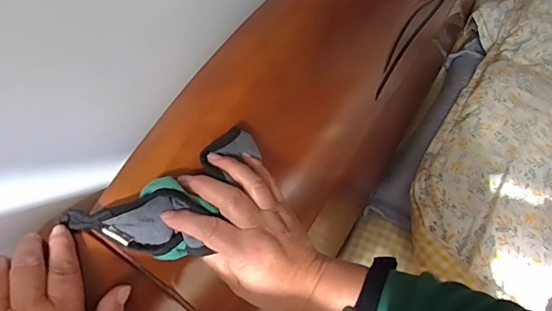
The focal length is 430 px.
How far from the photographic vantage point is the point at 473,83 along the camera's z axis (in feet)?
3.143

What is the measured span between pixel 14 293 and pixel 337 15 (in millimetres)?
435

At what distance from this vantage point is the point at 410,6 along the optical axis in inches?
25.96

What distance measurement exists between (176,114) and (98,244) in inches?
5.00

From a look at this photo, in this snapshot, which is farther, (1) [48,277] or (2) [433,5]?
(2) [433,5]

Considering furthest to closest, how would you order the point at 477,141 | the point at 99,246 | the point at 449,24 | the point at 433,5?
the point at 449,24 > the point at 477,141 > the point at 433,5 > the point at 99,246

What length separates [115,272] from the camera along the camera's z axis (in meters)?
0.363

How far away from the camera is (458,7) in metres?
1.107

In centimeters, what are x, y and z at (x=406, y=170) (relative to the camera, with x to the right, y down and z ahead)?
(29.2, 3.3, 93.8)

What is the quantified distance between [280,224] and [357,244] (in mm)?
543

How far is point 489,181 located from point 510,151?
0.294ft

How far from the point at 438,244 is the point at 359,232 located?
0.582 feet

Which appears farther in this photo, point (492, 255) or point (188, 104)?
point (492, 255)

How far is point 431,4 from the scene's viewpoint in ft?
2.378

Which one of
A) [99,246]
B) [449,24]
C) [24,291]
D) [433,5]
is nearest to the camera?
[24,291]

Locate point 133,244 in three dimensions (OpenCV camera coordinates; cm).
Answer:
(-10.9, 6.9, 36.6)

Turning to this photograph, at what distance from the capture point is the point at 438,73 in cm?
111.1

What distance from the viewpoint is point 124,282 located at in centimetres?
36.3

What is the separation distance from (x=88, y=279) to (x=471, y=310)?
292 millimetres

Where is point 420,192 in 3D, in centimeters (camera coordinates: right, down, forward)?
(29.2, 7.4, 84.5)

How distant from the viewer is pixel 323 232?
0.880 metres

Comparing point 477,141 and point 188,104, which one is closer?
point 188,104

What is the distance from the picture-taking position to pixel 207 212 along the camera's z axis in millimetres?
368
